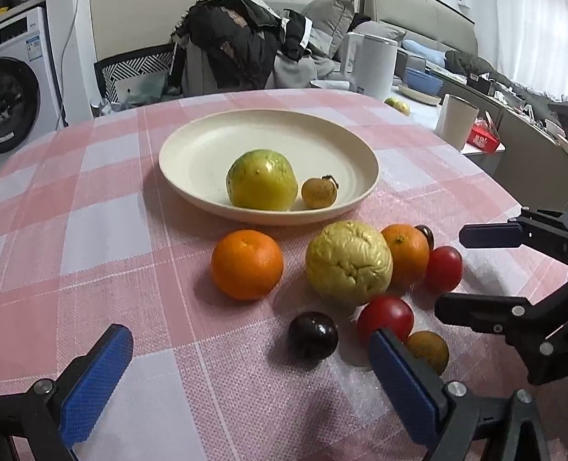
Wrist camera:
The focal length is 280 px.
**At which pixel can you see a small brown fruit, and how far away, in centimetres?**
<319, 193>, 22 cm

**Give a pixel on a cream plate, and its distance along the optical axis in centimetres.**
<211, 151>, 30 cm

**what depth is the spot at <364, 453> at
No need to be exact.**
11 cm

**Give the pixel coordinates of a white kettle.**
<372, 66>

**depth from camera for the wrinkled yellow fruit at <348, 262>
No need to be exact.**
15 cm

